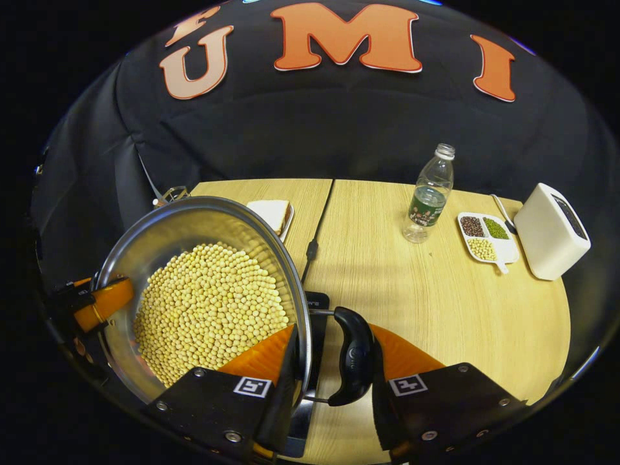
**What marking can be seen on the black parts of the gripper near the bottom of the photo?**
Each has a square black-and-white marker printed on it.

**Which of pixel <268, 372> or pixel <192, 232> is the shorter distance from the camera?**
pixel <268, 372>

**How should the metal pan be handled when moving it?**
Grip it firmly by its black handle and keep it level so that nothing spills out.

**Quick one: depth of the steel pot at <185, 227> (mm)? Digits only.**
224

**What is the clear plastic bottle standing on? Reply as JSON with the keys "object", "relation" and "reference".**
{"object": "clear plastic bottle", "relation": "on", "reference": "wooden table"}

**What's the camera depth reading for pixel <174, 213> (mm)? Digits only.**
210

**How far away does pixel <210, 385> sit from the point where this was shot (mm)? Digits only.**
61

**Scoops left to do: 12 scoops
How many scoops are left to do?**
12 scoops

